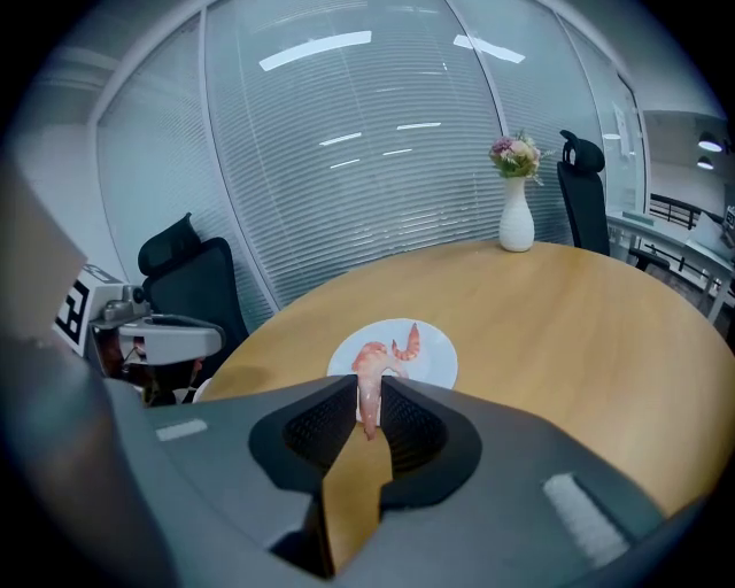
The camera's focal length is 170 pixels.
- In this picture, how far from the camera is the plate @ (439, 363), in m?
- Approx. 0.178 m.
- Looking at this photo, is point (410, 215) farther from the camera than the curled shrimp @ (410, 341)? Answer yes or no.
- Yes.
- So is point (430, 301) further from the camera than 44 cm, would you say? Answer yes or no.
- No.
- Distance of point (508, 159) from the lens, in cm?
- Approx. 27.3 cm.
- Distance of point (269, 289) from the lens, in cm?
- Approx. 66.3 cm.
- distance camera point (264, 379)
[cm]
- Approx. 22.0 cm.
